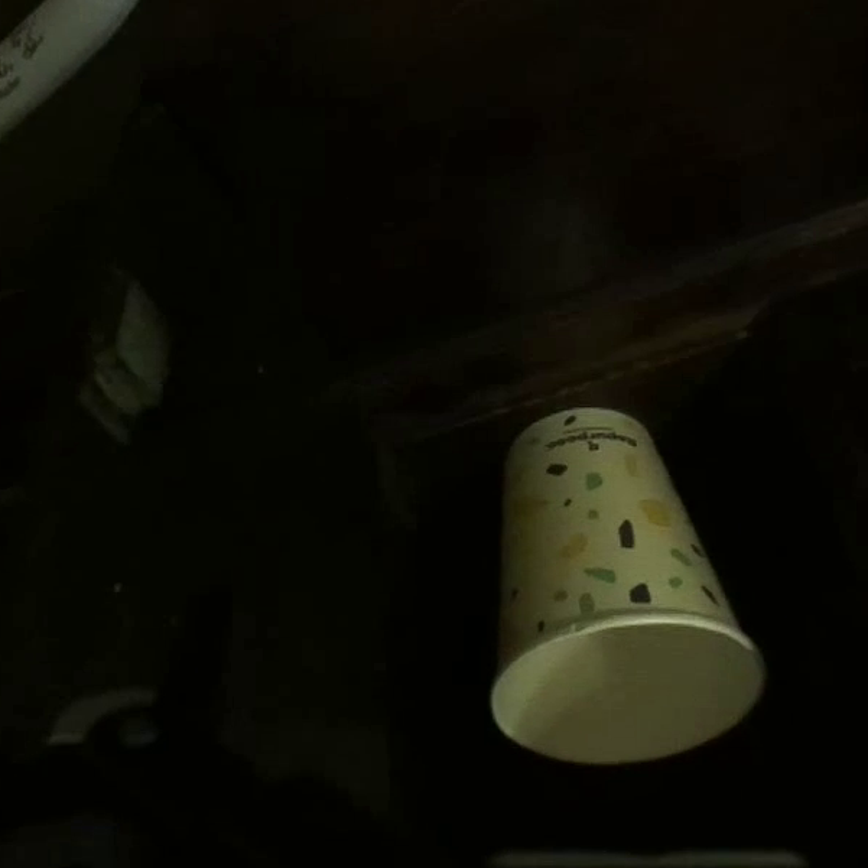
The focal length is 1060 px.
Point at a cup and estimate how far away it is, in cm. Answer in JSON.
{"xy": [630, 659], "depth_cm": 33.8}
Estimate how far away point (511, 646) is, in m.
0.347
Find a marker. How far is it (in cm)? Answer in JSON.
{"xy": [39, 57], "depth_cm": 30.2}
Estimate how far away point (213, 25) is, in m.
0.313
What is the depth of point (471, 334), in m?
0.399
